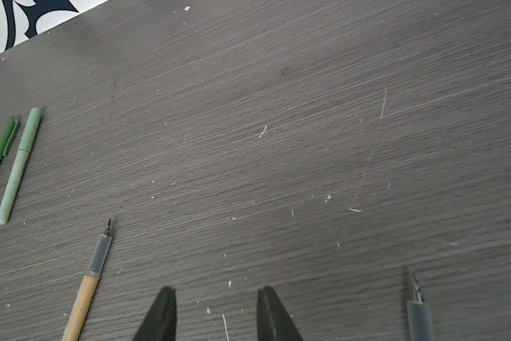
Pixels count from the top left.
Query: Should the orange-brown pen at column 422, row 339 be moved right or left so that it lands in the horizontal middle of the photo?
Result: Left.
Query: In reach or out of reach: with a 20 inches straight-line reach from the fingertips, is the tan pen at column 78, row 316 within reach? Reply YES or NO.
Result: YES.
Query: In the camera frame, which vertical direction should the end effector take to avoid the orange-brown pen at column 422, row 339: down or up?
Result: Up.
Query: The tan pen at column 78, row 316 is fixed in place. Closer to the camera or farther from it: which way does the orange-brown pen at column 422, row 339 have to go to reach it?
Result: Farther.
